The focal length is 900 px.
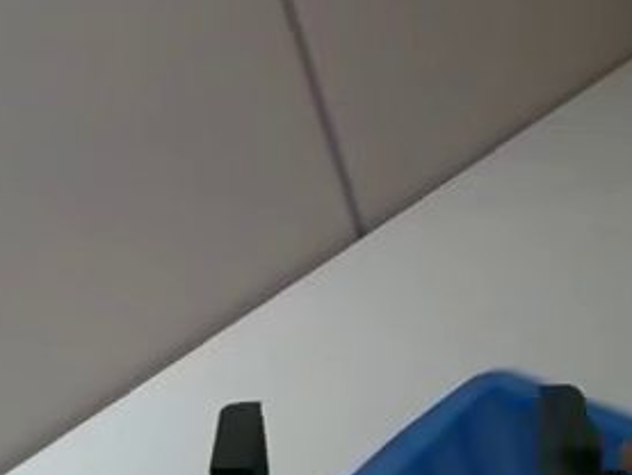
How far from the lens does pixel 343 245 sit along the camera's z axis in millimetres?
662

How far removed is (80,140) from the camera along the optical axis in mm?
526

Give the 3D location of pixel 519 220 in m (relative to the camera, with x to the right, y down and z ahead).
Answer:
(0.138, -0.012, 0.611)

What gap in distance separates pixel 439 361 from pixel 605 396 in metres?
0.10

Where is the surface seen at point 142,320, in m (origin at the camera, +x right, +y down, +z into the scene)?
(-0.107, 0.050, 0.571)

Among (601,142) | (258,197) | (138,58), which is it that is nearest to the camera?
(138,58)

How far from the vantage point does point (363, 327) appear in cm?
54.9

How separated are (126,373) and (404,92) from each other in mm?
285

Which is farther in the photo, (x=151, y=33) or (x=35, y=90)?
(x=151, y=33)

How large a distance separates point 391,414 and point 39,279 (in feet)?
0.70

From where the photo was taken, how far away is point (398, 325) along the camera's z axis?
0.54m

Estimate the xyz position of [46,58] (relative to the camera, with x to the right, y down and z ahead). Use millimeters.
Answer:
(-152, -101, 505)

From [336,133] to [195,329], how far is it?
0.17 metres

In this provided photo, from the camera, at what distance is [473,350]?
1.624 feet

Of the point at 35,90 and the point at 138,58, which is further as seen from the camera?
the point at 138,58

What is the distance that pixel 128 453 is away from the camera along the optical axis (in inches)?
19.96

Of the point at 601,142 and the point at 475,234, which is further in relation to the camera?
the point at 601,142

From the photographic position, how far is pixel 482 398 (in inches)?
13.63

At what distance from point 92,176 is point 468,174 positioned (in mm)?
304

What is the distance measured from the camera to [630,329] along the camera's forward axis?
1.541ft

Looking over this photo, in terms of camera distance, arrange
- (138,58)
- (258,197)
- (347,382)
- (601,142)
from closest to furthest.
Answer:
(347,382)
(138,58)
(258,197)
(601,142)

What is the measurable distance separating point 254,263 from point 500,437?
0.29m

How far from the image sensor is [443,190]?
0.69 meters
